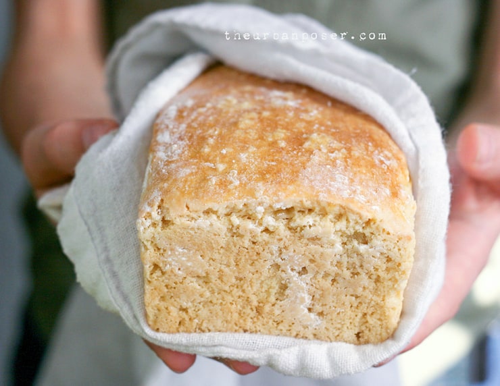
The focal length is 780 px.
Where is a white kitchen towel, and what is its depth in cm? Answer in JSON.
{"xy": [269, 57], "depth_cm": 35.1}
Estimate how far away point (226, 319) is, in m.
0.31
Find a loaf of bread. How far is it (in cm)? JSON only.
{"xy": [273, 213], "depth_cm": 28.7}
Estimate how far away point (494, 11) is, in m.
0.43
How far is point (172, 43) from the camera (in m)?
0.39
